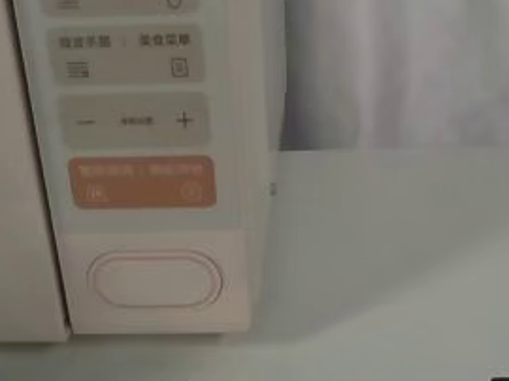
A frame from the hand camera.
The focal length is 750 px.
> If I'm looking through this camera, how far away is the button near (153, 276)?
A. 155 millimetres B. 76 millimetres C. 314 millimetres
C
